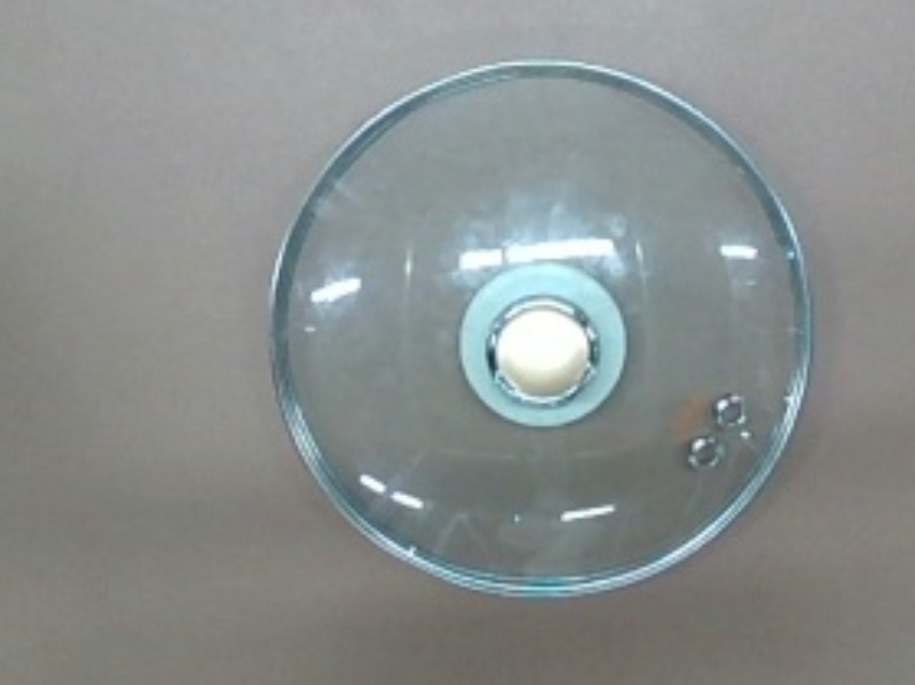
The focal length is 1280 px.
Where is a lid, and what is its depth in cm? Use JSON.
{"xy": [542, 316], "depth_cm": 50.8}
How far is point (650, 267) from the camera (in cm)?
56.5
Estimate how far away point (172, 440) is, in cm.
57.6
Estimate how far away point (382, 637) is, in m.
0.586
